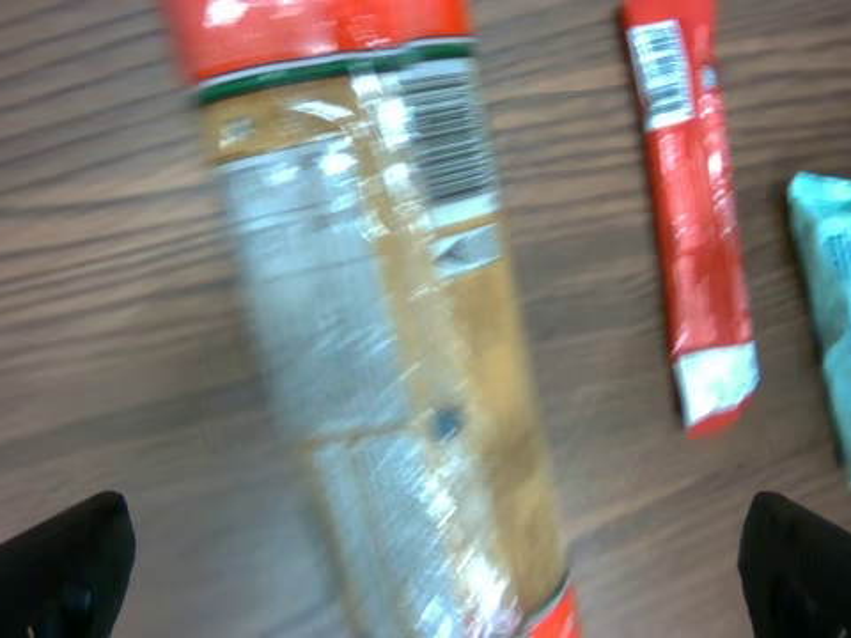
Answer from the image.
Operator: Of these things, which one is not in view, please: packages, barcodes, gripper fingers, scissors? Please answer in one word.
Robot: Scissors
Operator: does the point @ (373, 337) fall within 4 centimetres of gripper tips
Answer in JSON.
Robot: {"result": false}
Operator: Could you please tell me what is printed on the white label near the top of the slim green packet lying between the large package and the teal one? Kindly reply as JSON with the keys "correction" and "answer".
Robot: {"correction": "The slim packet is red, not green.", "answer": "a barcode"}
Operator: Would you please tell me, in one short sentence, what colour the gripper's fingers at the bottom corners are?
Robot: The gripper's fingers are black.
